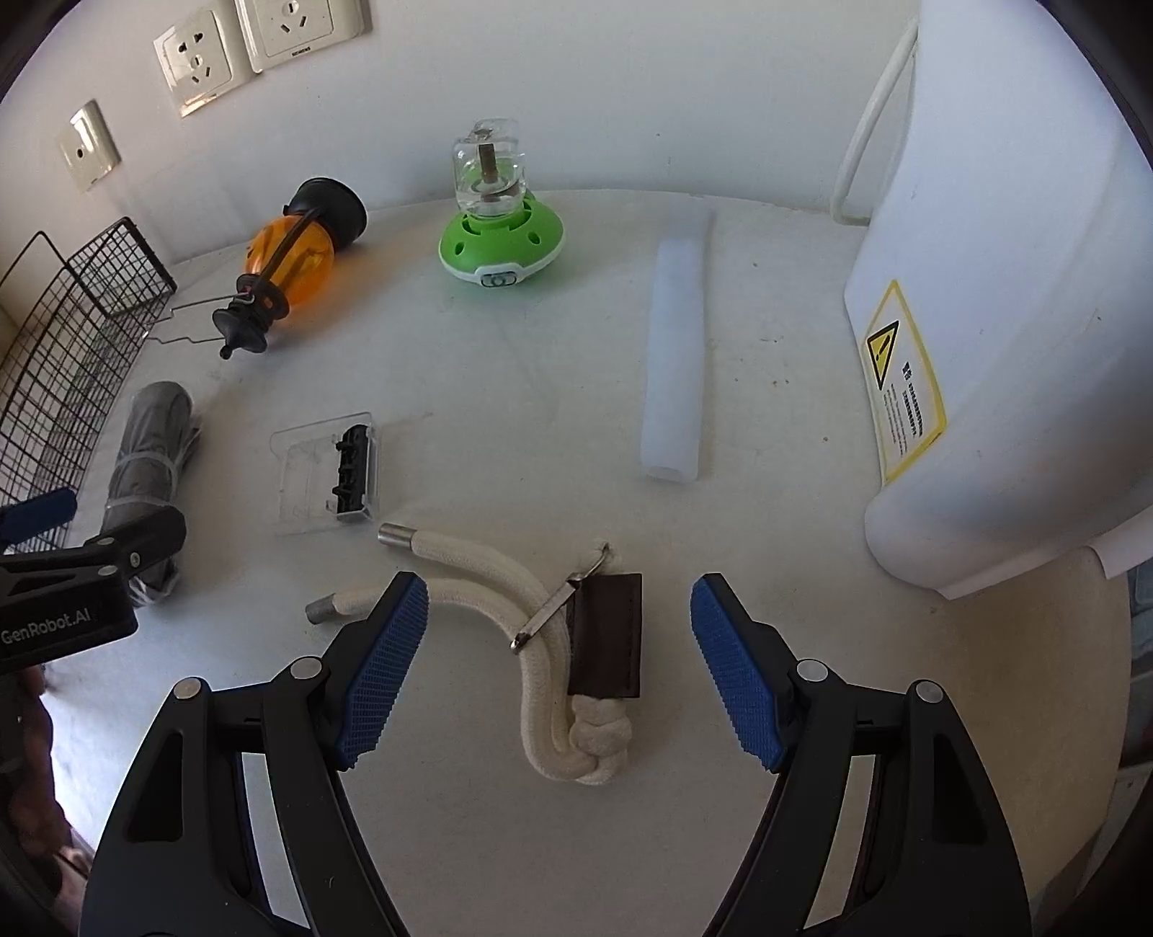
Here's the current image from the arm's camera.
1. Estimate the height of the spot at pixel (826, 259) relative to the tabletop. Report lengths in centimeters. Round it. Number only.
0
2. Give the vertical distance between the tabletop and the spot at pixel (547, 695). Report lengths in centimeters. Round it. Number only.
2
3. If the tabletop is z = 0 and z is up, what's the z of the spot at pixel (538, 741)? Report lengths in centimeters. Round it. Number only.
2
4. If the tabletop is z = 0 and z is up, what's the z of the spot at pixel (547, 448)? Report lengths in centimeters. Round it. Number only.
0
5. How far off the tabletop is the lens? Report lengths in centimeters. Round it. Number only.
15
